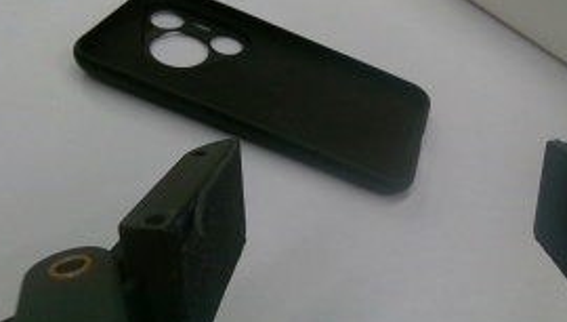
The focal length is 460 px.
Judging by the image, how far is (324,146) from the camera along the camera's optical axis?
21.4cm

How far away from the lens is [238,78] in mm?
236

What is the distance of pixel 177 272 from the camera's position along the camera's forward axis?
0.072 m

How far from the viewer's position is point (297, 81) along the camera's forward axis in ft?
0.797

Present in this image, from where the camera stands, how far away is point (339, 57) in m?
0.252

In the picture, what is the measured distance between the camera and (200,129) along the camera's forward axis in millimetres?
214

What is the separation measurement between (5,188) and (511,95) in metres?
0.266

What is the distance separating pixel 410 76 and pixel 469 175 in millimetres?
76

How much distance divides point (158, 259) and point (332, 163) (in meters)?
0.140

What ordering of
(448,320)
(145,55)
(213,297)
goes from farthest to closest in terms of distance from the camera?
(145,55)
(448,320)
(213,297)

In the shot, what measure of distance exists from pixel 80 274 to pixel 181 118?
0.500ft

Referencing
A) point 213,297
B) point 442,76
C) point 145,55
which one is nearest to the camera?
point 213,297

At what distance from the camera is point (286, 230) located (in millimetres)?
186

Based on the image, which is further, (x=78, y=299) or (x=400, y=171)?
(x=400, y=171)

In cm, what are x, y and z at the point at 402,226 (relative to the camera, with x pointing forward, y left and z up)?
(19.5, -5.2, -2.9)

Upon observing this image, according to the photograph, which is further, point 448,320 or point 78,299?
point 448,320

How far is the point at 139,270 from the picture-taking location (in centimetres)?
7.2

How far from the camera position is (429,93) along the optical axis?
26.0 cm

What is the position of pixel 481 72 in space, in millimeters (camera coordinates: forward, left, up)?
(282, -129, 58)

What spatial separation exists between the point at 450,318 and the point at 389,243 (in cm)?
3.8

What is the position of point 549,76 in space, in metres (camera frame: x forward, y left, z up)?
(0.292, -0.183, 0.058)

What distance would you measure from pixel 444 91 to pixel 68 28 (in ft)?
0.674

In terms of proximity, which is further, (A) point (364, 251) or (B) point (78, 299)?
(A) point (364, 251)
